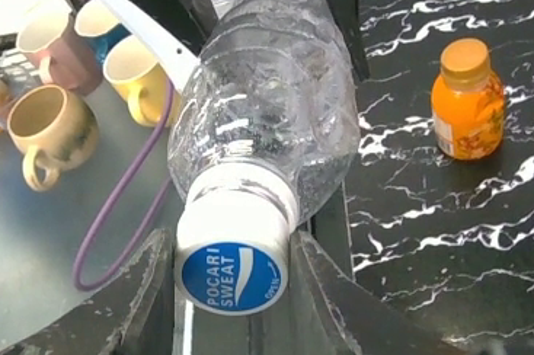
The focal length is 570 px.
- the bottle at x=262, y=144 distance to camera (centimeters): 15.7
- object width the cap at x=463, y=63 (centimeters): 3.9
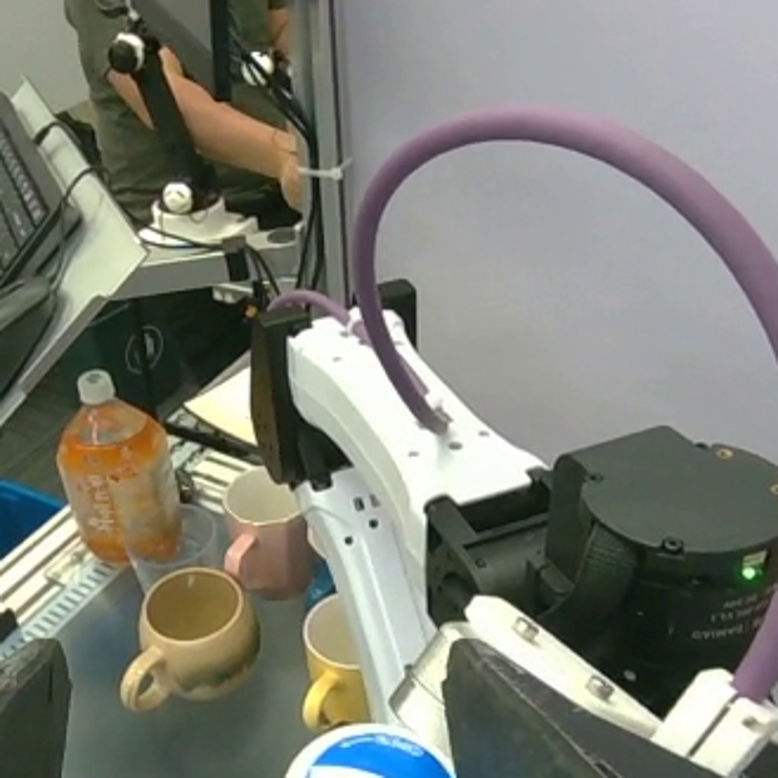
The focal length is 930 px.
- the bottle at x=112, y=459 distance to camera (centimeters): 85.2
- object width the bottle at x=112, y=459 (centimeters): 10.2
